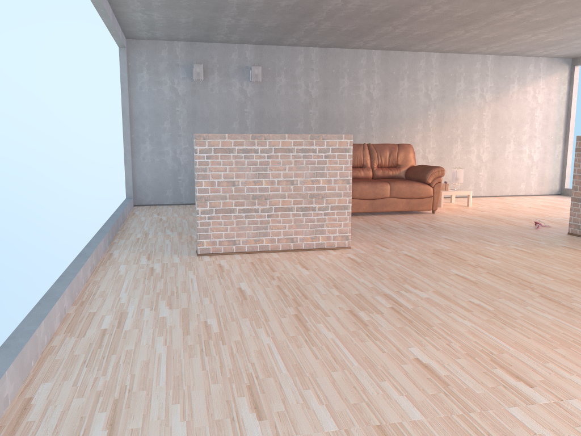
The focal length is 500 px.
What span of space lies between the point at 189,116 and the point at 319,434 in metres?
6.64

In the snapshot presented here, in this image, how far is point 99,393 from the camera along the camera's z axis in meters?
2.01

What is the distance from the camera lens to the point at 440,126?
28.5 feet

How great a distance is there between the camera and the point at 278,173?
4.46 metres

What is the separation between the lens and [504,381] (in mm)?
2120

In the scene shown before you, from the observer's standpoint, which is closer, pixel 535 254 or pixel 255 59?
pixel 535 254

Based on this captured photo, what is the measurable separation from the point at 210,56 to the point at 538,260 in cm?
555

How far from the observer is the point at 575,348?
2.46m

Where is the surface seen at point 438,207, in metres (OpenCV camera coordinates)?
(2.25, -0.16, 7.66)

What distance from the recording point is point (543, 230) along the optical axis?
5.72m

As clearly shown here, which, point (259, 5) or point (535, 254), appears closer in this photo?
point (535, 254)

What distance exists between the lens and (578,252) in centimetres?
458

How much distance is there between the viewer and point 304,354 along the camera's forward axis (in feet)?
7.82

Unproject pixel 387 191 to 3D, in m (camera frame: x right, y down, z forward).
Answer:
(1.31, -0.36, 6.76)

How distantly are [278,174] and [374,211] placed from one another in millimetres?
2647

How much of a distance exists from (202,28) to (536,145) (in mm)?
6290

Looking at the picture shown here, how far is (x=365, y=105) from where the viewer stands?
8.33 m

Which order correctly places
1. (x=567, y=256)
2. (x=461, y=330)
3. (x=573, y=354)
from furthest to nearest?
1. (x=567, y=256)
2. (x=461, y=330)
3. (x=573, y=354)

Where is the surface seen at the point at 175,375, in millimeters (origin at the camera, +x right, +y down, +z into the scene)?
(-495, 678, 2167)

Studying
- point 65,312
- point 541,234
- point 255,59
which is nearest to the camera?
point 65,312

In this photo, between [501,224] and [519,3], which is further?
[501,224]

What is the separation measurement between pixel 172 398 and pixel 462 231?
441cm

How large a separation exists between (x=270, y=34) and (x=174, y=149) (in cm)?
225
